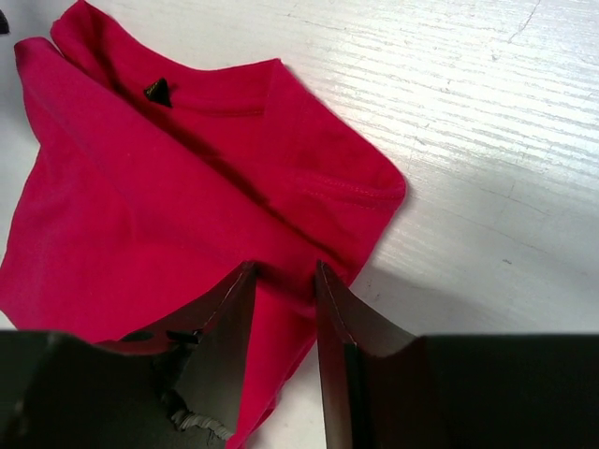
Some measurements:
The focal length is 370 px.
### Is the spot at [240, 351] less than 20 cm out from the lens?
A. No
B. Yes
B.

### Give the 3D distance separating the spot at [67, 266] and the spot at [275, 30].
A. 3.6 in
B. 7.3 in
B.

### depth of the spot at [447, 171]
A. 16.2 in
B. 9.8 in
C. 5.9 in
C.

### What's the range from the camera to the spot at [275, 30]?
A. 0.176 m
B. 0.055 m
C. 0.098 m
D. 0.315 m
A.

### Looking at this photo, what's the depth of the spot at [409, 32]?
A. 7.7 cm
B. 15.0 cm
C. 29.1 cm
B.

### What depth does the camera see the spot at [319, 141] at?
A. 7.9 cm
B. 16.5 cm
B.

